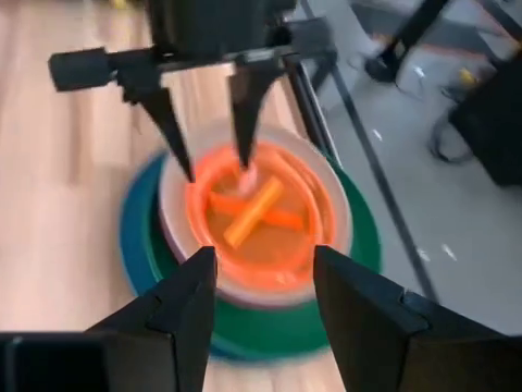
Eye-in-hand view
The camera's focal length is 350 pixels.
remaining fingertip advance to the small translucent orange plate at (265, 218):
9 in
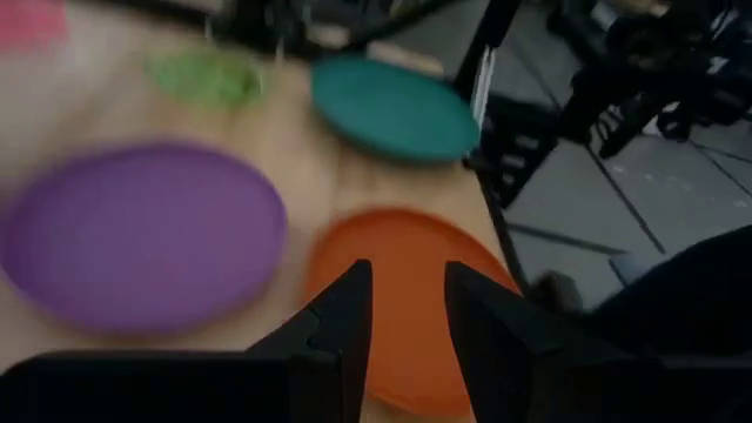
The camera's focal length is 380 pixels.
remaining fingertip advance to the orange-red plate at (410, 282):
8 in
